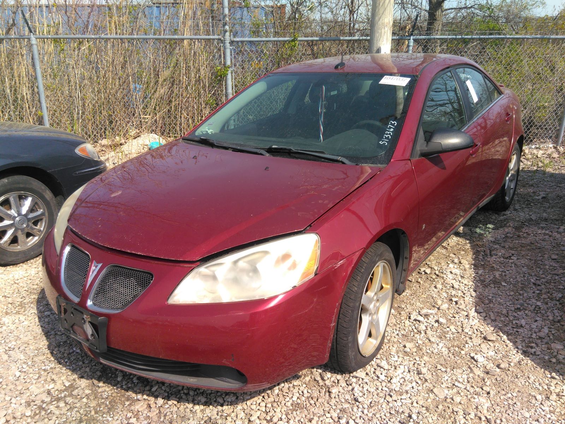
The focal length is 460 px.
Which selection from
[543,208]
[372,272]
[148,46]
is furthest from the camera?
[148,46]

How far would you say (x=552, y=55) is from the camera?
7555 mm

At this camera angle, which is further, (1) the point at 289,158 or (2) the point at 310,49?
(2) the point at 310,49

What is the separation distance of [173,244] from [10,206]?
2443mm

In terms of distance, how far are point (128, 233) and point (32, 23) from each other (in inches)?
242

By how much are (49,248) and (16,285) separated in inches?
50.8

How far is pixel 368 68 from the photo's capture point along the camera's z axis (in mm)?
3416

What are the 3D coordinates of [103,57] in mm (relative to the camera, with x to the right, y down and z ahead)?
(-2666, -2312, 6918)

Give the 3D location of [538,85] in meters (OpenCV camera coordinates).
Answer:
(4.29, -2.12, 7.76)

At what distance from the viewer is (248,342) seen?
1.97 m

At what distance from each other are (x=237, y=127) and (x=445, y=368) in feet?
7.03

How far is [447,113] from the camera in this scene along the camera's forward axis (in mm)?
3420

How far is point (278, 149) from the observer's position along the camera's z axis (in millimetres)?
2953

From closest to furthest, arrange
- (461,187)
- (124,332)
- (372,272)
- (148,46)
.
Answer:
(124,332) → (372,272) → (461,187) → (148,46)

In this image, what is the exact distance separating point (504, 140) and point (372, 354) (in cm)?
267

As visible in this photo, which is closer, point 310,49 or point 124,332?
point 124,332

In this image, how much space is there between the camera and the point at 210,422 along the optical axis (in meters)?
2.29

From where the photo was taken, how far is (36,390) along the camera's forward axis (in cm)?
249

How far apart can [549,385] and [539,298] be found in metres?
1.00

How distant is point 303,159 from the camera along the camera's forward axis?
2850 millimetres

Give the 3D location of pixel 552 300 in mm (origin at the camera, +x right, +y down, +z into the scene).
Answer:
(1958, 644, 3359)

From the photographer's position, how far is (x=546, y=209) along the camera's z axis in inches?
204
